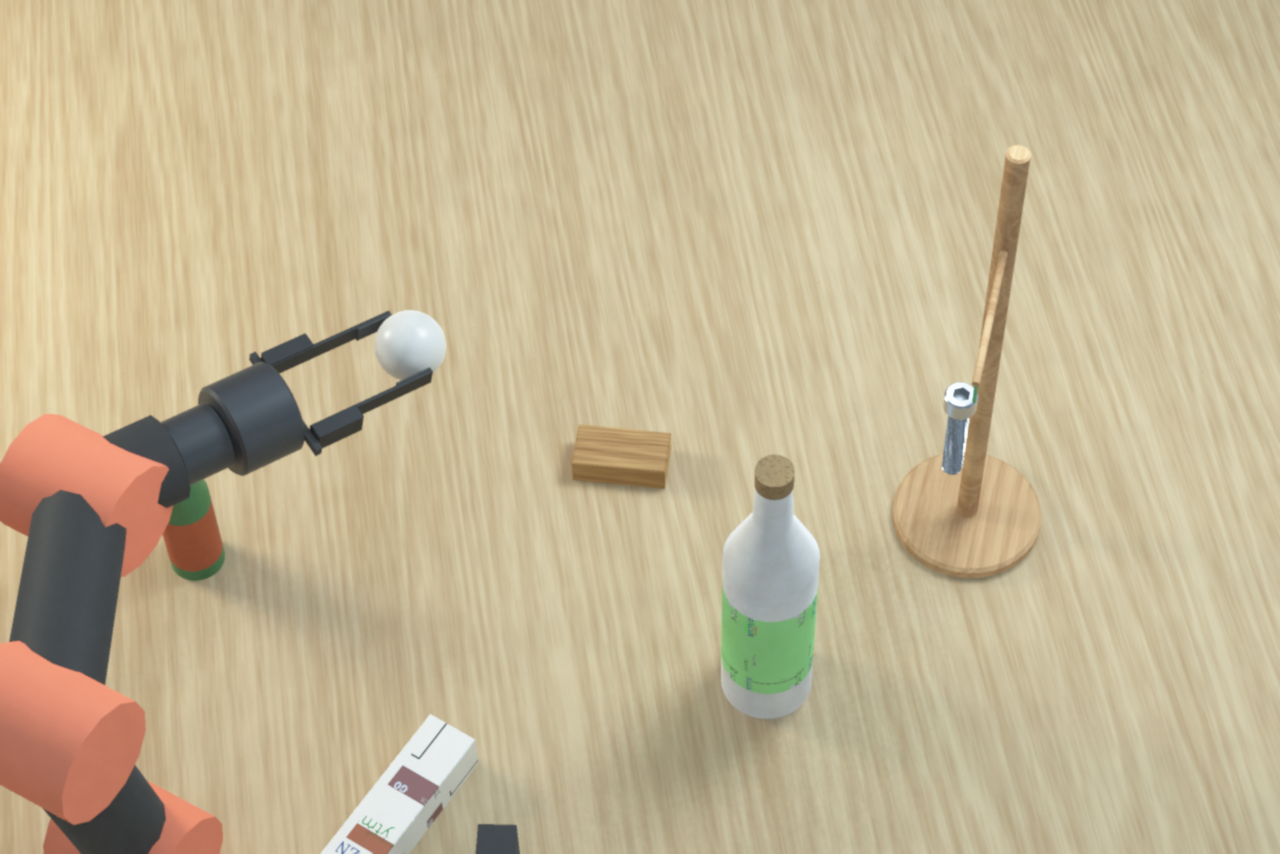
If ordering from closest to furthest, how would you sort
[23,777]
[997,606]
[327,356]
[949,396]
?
[23,777]
[949,396]
[997,606]
[327,356]

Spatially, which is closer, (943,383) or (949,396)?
(949,396)

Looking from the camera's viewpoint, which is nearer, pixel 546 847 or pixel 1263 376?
pixel 546 847

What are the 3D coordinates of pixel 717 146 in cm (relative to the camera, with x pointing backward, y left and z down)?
(-258.3, -7.5, -27.3)

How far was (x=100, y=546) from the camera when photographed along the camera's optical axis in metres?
1.91

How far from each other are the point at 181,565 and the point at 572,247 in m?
0.50

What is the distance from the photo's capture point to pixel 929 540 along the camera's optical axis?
7.505 ft

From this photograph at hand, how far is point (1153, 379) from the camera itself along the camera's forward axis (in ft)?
7.89

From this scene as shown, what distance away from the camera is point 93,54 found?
2672 millimetres

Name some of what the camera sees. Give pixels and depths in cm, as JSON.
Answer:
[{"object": "bolt", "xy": [956, 425], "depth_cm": 199.3}, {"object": "ball", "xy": [409, 344], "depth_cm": 208.1}]

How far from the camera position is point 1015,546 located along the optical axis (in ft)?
7.49

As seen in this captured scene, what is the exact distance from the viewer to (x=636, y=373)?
7.936 ft

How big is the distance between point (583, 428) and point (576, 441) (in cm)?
1.5

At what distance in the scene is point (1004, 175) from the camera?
1.95 metres

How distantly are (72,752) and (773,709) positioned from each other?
648mm

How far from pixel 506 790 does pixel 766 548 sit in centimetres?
32.0

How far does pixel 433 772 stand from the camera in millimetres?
2131

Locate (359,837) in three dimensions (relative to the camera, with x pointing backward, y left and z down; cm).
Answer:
(-209.8, 22.2, 32.5)
